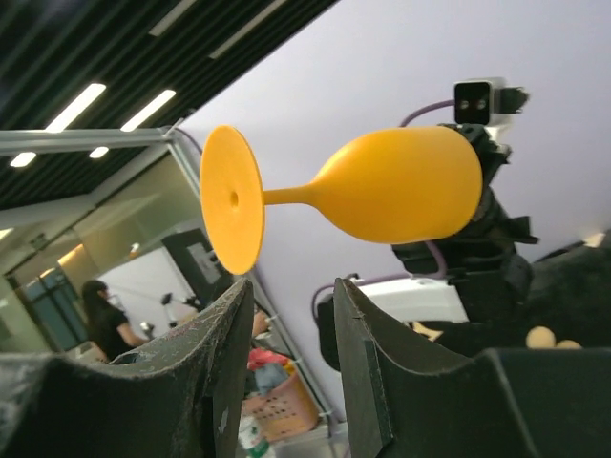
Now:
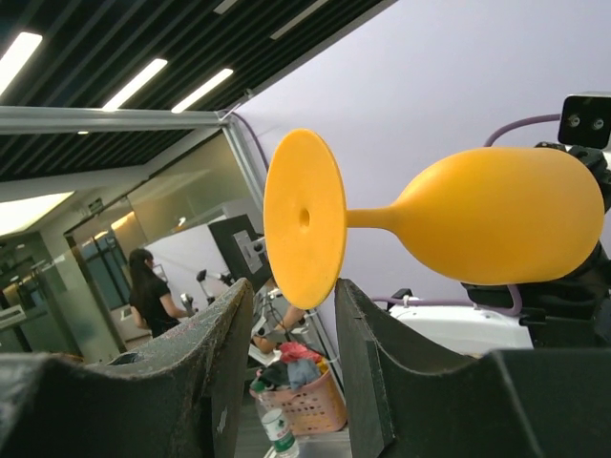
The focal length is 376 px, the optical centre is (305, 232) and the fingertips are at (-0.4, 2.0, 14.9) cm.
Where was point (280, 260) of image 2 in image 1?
[219, 238]
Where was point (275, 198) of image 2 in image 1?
[209, 186]
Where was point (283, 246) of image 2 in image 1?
[220, 226]
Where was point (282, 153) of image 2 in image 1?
[210, 146]
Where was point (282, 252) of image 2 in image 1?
[220, 231]
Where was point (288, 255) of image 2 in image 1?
[225, 233]
